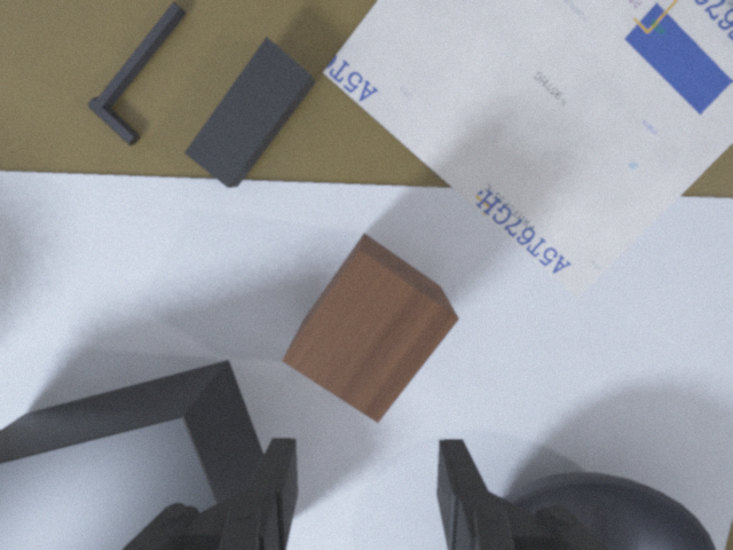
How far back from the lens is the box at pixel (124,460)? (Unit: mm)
236
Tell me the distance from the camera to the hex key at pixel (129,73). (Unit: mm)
260
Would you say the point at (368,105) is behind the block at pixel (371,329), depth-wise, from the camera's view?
yep
